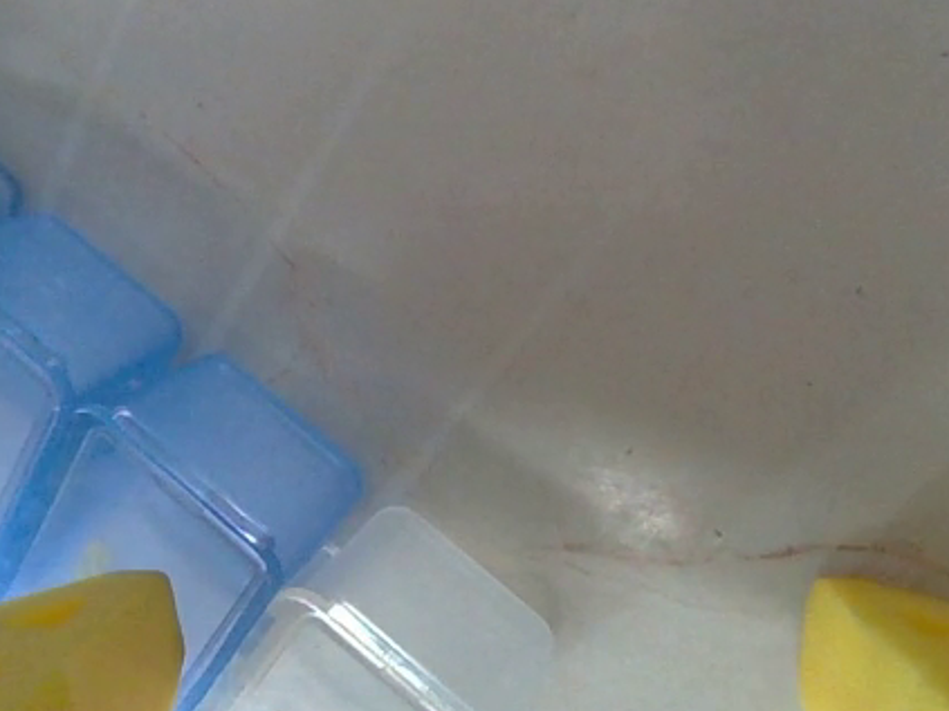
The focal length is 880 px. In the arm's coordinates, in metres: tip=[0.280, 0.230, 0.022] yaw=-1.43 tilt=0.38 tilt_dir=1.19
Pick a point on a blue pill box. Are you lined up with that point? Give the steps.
Blue pill box: at (5, 324)
Where the gripper would land: (491, 614)
Error right in the image ≈ -0.049 m
Error up in the image ≈ 0.031 m
Image right, in the arm's axes = (cos(yaw), sin(yaw)) = (cos(-1.43), sin(-1.43)) = (0.140, -0.990)
Image up, in the arm's axes = (-sin(yaw), cos(yaw)) = (0.990, 0.140)
Move = error right × image right + error up × image up = -0.049 × (0.140, -0.990) + 0.031 × (0.990, 0.140) = (0.024, 0.053) m
Goal = tip + move = (0.280, 0.230) + (0.024, 0.053) = (0.304, 0.283) m
Distance to move = √(0.024² + 0.053²) = 0.058 m
Lined up (within 0.02 m)? 0.058 ≥ 0.02, so no
